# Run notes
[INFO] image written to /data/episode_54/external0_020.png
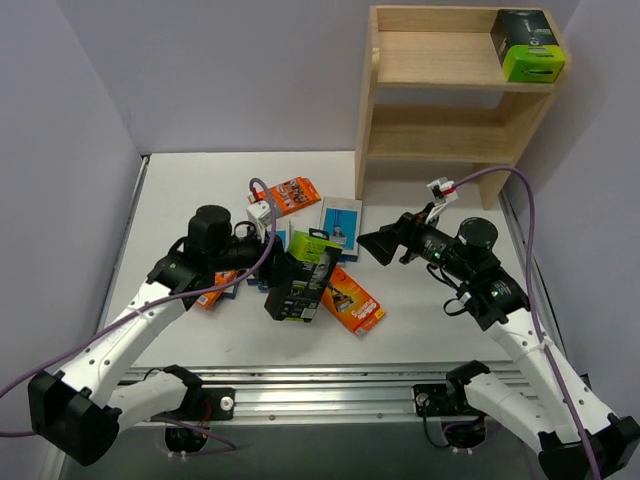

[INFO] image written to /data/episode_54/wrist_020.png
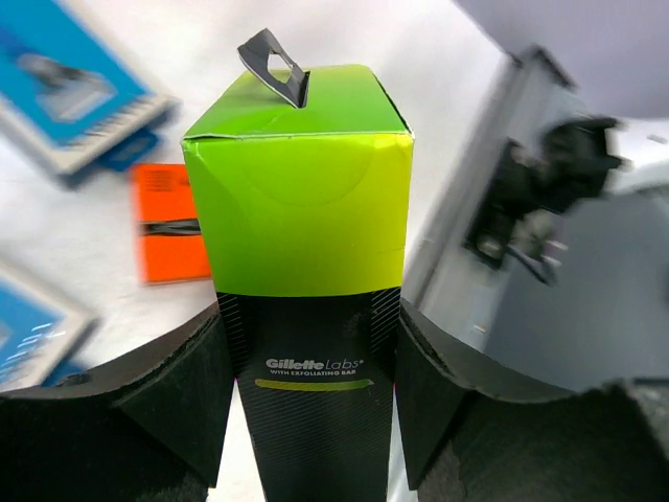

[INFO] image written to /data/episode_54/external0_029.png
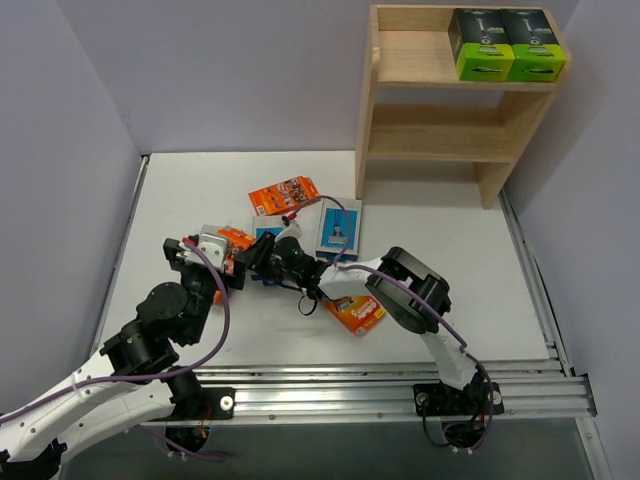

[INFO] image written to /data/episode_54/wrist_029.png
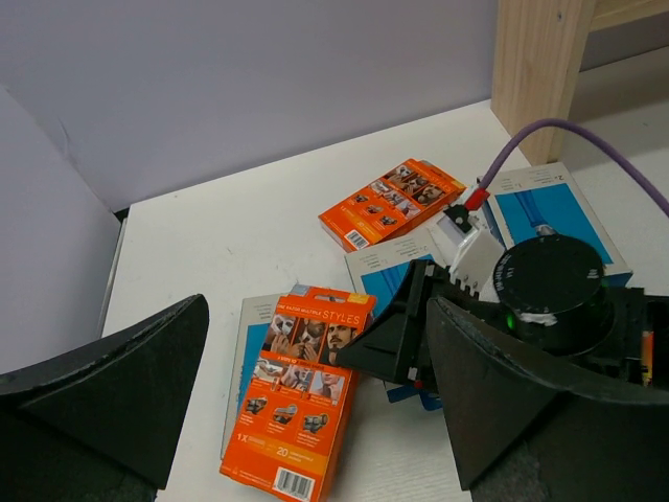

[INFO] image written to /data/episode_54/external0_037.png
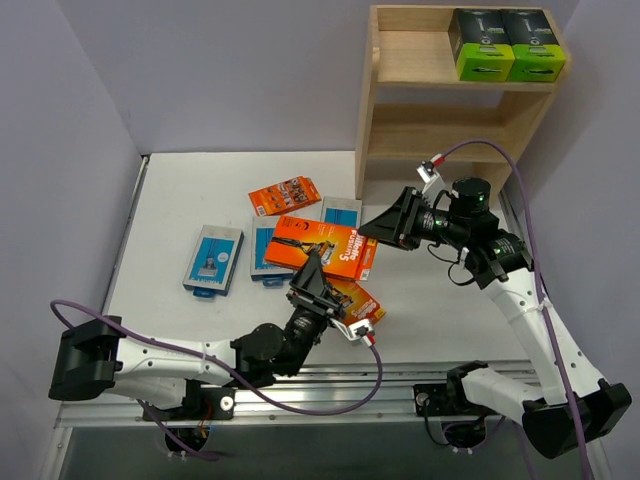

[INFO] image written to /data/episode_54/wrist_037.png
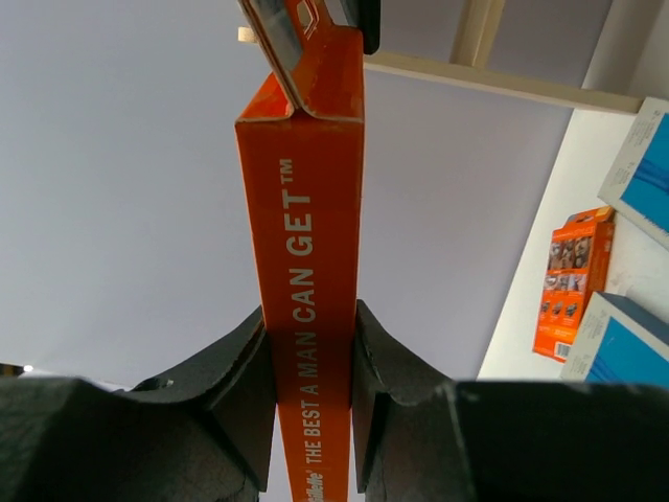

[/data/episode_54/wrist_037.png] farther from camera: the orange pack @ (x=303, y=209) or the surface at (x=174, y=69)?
the surface at (x=174, y=69)
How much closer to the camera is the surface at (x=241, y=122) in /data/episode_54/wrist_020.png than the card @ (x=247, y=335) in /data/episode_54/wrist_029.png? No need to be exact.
38cm
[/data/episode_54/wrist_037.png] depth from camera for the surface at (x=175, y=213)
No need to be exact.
75cm
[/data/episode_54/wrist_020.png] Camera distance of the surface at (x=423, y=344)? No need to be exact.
10cm
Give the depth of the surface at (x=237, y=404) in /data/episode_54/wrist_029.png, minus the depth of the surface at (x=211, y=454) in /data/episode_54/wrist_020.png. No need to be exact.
33cm
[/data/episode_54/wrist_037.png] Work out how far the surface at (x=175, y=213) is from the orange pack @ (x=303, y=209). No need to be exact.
73cm
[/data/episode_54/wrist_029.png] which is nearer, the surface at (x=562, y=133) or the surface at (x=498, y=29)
the surface at (x=562, y=133)
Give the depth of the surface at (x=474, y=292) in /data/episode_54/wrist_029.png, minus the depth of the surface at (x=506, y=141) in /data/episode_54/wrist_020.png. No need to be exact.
-23cm
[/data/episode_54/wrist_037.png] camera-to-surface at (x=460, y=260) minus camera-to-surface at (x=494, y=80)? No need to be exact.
31cm
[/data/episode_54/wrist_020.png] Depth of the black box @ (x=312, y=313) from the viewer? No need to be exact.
11cm
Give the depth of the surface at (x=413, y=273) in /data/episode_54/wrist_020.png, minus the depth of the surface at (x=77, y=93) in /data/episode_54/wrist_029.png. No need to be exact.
-14cm
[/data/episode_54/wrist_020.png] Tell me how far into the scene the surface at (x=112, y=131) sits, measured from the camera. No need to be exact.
32cm
